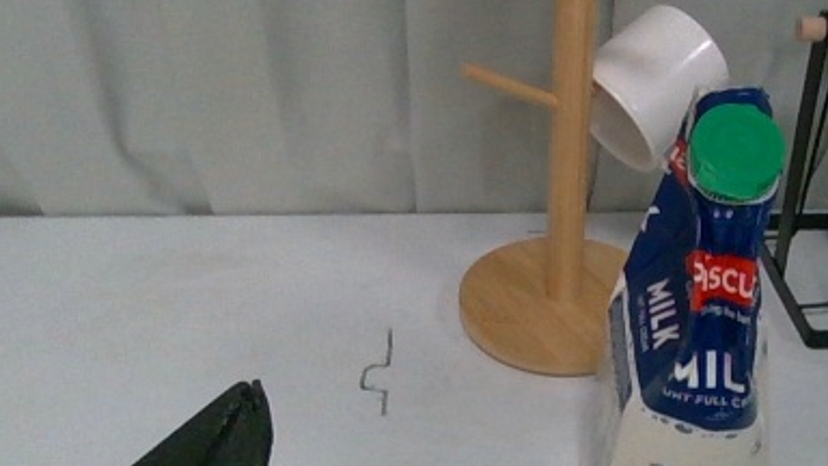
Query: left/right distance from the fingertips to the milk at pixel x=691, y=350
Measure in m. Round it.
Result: Roughly 0.05 metres right.
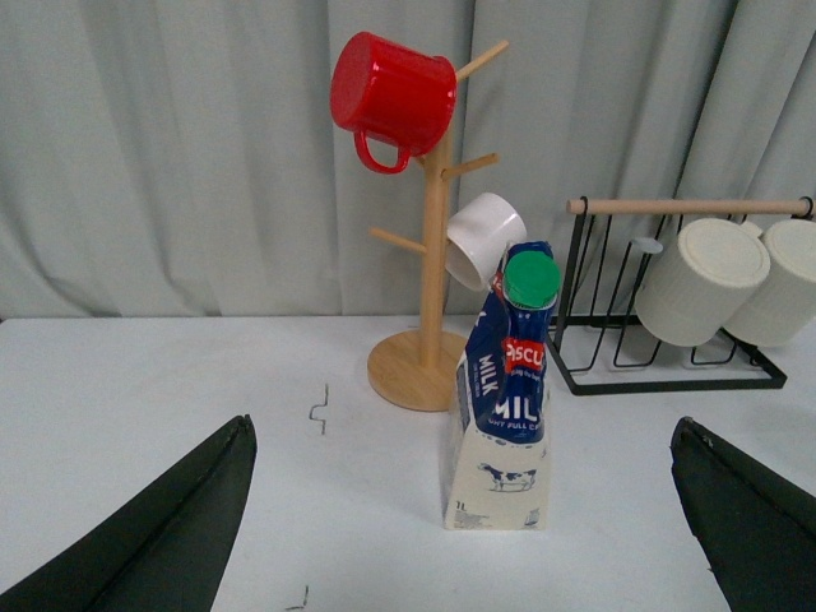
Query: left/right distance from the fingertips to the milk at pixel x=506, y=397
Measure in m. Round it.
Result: Roughly 0.05 metres right.
